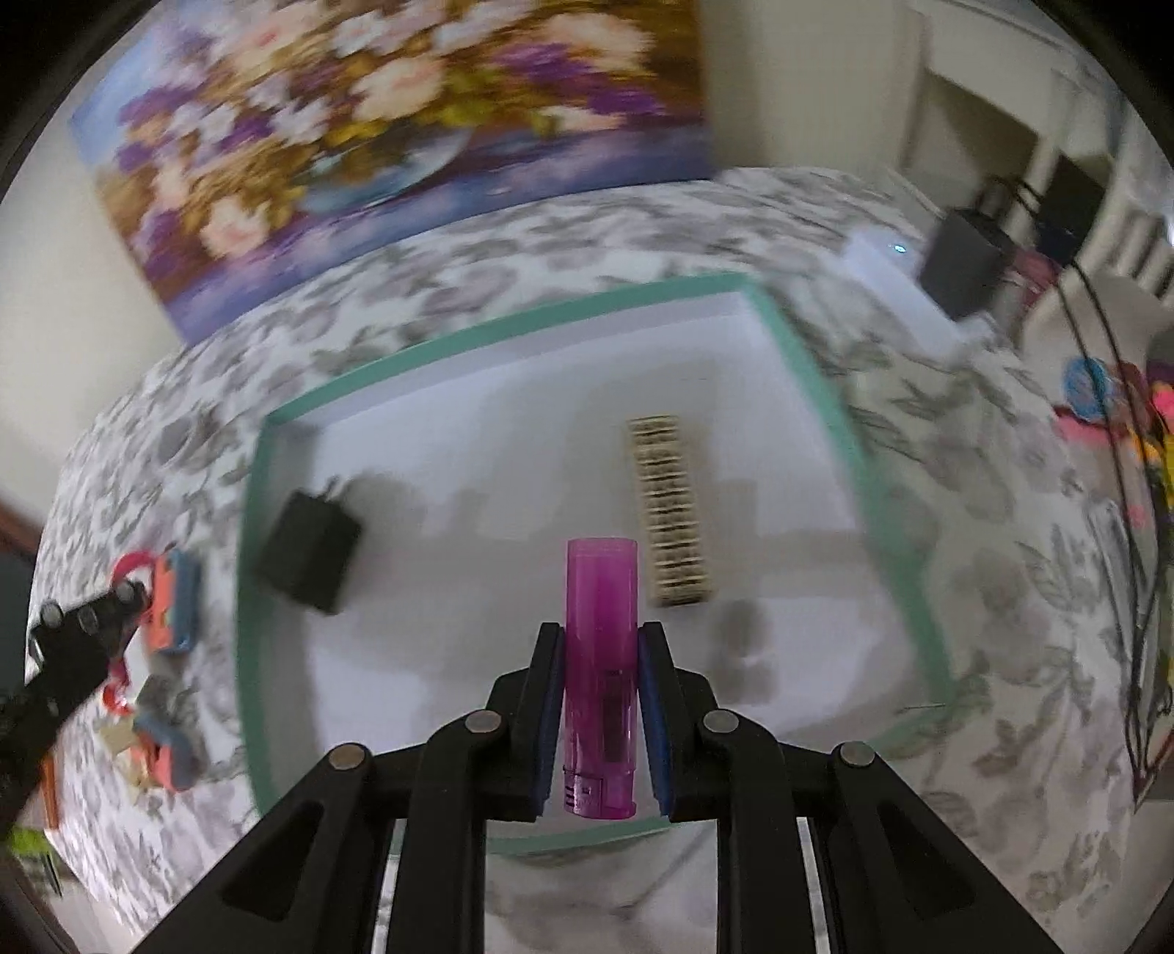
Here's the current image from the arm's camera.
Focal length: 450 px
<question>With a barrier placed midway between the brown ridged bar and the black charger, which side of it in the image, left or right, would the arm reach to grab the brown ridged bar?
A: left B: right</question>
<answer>B</answer>
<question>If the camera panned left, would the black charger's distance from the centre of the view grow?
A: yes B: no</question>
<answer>B</answer>
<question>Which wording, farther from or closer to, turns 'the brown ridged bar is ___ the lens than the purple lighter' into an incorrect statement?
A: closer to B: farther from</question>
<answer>A</answer>
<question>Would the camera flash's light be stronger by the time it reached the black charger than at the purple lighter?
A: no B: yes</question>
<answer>A</answer>
